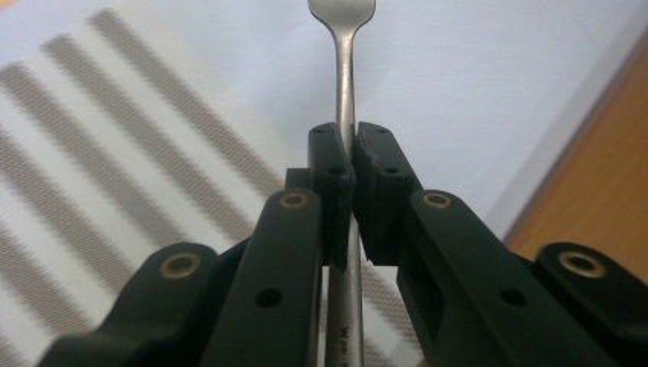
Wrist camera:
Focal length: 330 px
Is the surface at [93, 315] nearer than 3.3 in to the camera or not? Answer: no
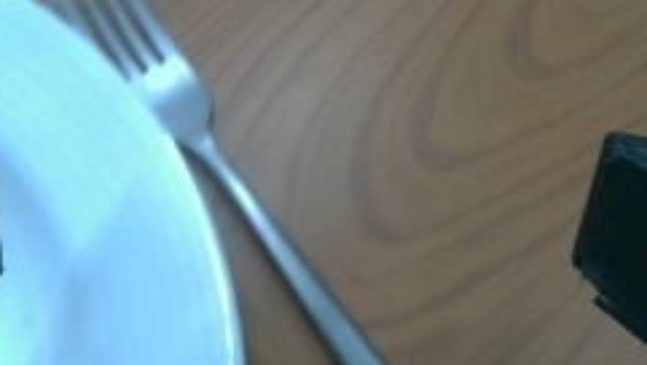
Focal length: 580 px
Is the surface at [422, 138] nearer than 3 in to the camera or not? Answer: no
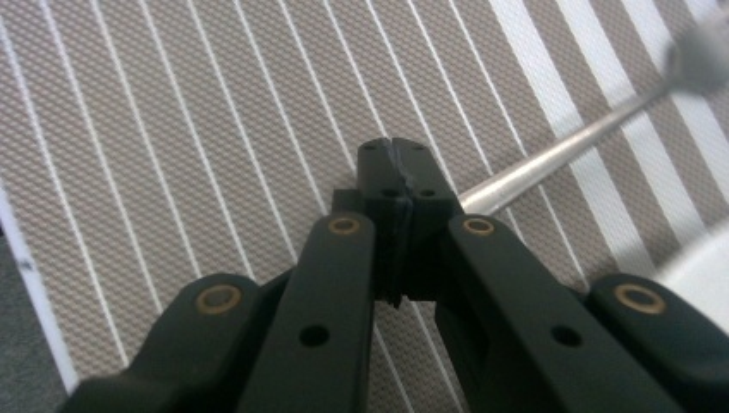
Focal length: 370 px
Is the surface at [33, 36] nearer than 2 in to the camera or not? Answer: no
